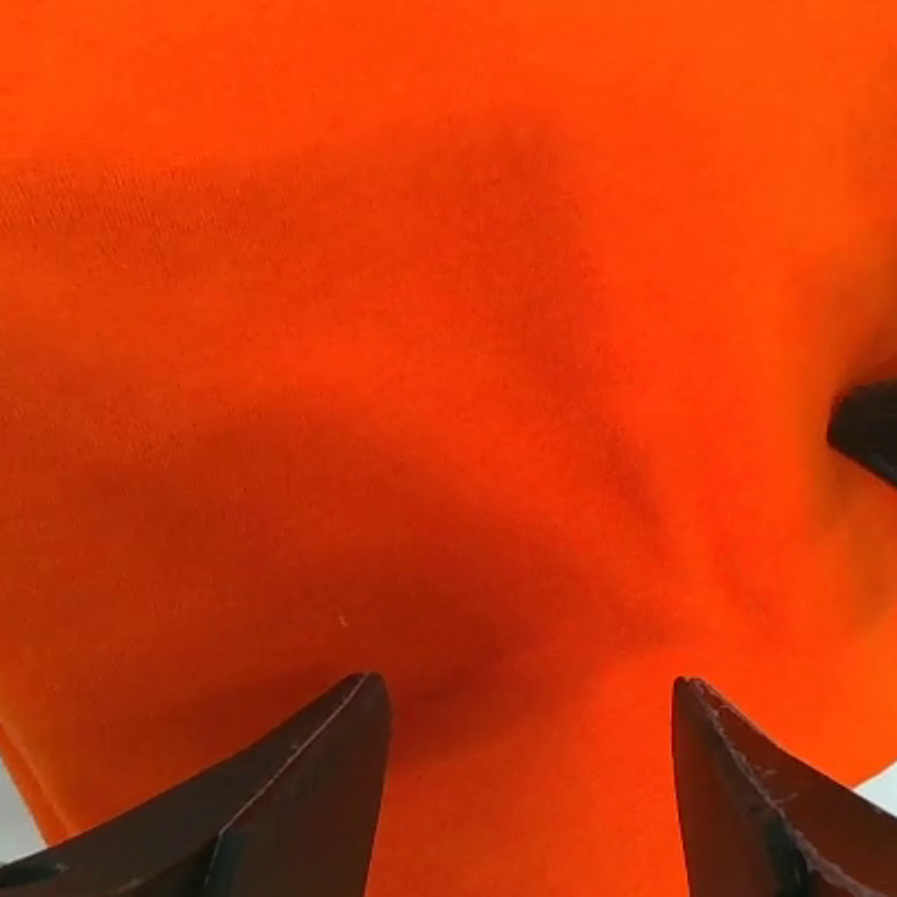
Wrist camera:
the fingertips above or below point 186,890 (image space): above
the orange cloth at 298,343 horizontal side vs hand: left
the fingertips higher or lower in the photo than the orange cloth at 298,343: lower
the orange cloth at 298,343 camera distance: 5 inches
